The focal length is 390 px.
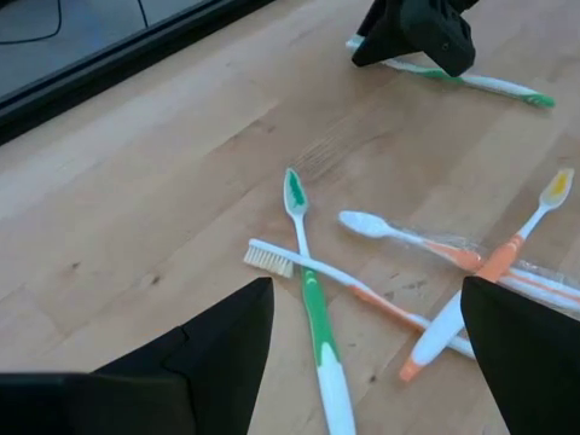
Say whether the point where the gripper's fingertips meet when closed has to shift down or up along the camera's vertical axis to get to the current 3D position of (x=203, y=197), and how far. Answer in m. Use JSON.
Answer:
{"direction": "up", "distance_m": 0.034}

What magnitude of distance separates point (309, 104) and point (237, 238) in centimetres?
13.4

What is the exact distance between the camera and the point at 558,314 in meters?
0.074

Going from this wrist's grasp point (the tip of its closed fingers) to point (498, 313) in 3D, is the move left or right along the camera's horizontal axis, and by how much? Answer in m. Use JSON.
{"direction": "right", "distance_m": 0.025}

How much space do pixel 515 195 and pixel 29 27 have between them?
90.05 inches

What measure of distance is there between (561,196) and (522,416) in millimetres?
242

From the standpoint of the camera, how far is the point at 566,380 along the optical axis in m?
0.061

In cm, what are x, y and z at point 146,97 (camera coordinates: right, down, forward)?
(-11.5, -9.8, 33.0)

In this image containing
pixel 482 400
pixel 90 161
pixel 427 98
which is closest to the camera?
pixel 482 400

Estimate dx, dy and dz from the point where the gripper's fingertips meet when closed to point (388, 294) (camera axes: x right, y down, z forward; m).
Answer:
(0.039, 0.026, 0.125)

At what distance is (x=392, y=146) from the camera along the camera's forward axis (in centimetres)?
29.5

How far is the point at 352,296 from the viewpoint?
0.761 feet

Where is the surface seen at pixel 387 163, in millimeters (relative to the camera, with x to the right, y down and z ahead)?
(73, -40, 286)

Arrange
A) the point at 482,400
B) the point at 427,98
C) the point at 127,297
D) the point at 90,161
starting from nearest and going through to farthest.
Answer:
the point at 482,400 → the point at 127,297 → the point at 90,161 → the point at 427,98

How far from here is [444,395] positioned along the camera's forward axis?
20.0 centimetres

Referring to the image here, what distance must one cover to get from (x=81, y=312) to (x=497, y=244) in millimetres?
259

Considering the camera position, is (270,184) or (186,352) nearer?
(186,352)

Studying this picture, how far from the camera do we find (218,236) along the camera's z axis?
10.16 inches

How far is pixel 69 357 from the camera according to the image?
0.221 meters

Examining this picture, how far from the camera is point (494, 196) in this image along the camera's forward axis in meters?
0.266

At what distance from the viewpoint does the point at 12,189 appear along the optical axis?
0.284 m

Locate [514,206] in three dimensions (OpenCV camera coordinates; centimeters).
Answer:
(15.9, -0.8, 26.2)

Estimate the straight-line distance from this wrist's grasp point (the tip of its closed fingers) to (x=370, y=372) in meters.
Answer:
0.122

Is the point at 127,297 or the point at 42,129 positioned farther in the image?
the point at 42,129

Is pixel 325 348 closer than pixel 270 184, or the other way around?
pixel 325 348

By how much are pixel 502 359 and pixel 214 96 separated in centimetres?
30.0

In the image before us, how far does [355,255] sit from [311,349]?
65mm
